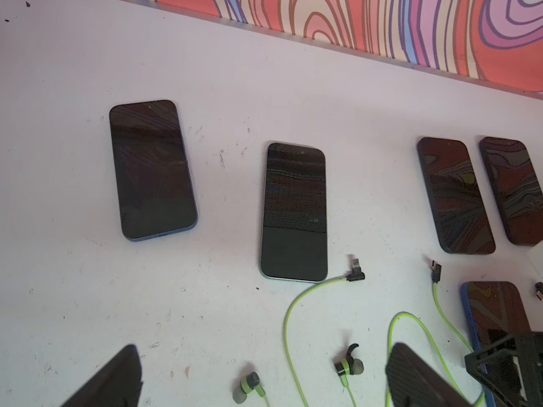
Operator: Can the hand, opened 0.2m, get around the phone at [151, 169]?
Robot: Yes.
Operator: Give the true size of the phone at [151, 169] along its longest axis. Measure in metres.
Robot: 0.147
Operator: Give the depth of the phone at [151, 169] relative to the camera. Measure in metres.
Robot: 0.290
